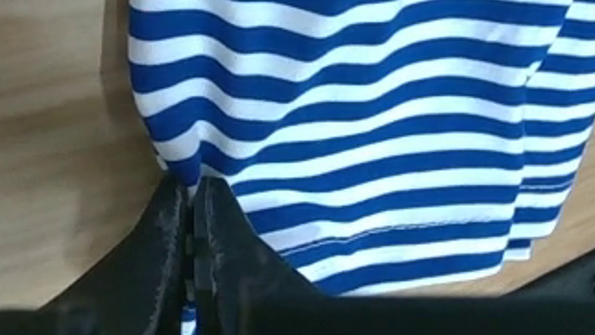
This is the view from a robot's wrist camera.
Fingertips: closer than 0.02 meters to the striped cloth at pixel (326, 4)? Write 1 for yes and 0 for no. 0
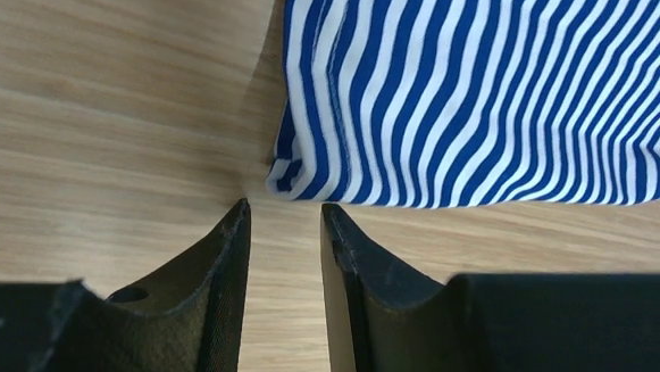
Fingertips: closer than 0.1 meters to the striped cloth at pixel (471, 36)? Write 1 for yes and 0 for no. 1
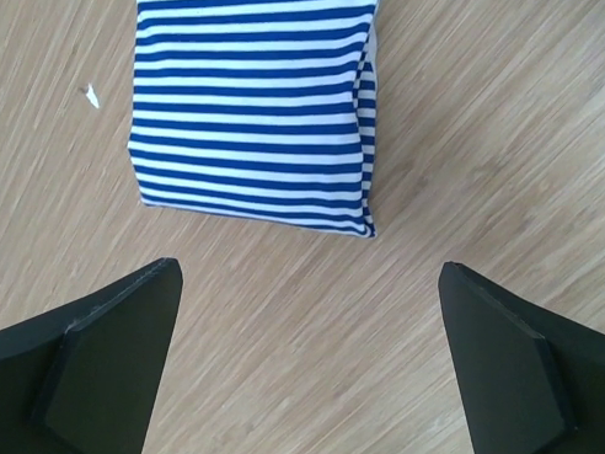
Fingertips: closer than 0.2 meters to the small white scrap at pixel (90, 91)? Write 1 for yes and 0 for no. 0
